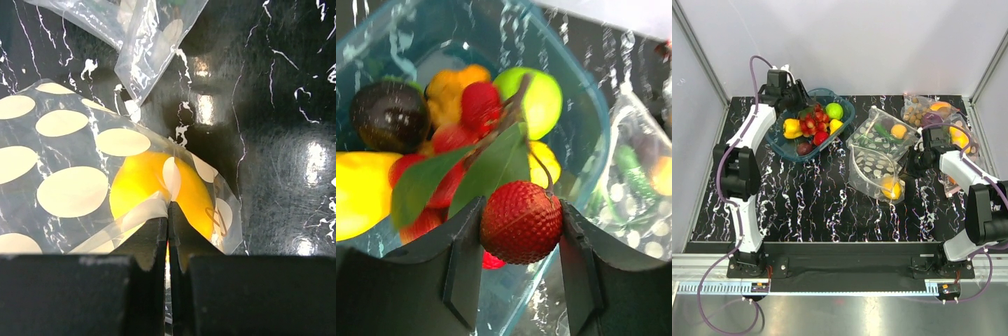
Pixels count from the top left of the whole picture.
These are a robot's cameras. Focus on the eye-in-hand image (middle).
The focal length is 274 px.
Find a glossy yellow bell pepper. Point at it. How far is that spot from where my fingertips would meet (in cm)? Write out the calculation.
Where the fingertips would meet: pixel (523, 206), depth ≈ 14.9 cm
Glossy yellow bell pepper: pixel (337, 192), depth ≈ 19.5 cm
Ahead = object depth - fingertip depth = 19.5 - 14.9 = 4.6 cm
Right of the fingertips ≈ -13.5 cm
Down from the fingertips ≈ -0.3 cm
Total distance = sqrt(ahead^2 + right^2 + down^2) = sqrt(4.6^2 + (-13.5)^2 + (-0.3)^2) = 14.3 cm
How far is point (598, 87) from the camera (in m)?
0.419
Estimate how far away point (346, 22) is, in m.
0.257
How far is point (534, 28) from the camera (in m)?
0.285
